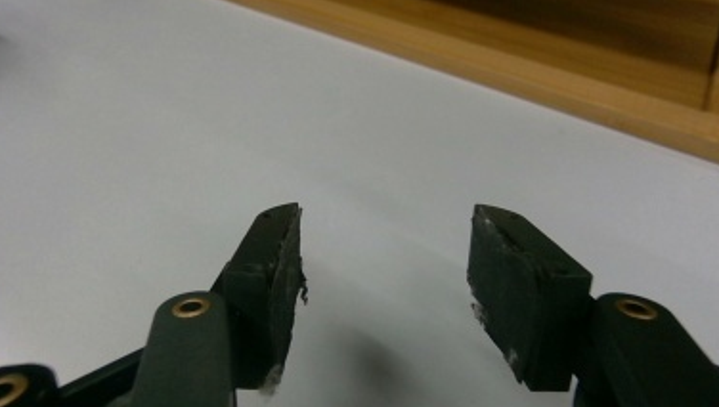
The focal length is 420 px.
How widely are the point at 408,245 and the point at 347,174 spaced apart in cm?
4.3

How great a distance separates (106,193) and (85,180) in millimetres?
14

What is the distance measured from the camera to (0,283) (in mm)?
141

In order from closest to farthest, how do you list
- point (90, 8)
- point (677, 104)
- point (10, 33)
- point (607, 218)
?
point (607, 218) → point (677, 104) → point (10, 33) → point (90, 8)

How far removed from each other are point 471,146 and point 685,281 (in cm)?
9.3

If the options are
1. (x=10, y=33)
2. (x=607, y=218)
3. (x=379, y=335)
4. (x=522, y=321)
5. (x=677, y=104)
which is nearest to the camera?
(x=522, y=321)

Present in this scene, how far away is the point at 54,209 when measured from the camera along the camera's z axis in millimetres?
164

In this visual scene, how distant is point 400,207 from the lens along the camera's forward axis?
16.5 centimetres

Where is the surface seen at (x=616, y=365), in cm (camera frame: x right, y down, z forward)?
(3.6, 2.3, 5.9)

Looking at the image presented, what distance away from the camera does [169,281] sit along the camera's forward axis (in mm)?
143

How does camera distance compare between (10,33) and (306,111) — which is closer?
(306,111)

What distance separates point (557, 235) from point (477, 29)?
144 mm

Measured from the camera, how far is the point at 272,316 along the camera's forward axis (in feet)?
0.234

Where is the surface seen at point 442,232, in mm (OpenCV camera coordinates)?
(31, 11, 157)

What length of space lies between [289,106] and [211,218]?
0.247 ft

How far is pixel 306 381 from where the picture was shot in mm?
122

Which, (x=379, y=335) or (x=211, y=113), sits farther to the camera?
(x=211, y=113)

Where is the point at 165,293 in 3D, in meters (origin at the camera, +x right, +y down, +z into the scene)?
(-0.067, 0.031, 0.140)

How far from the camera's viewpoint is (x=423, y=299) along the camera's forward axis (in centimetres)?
14.0

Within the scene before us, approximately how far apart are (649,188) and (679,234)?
0.92 inches

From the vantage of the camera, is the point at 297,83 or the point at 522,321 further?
the point at 297,83

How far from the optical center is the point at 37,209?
163 mm

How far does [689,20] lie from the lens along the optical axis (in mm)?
251
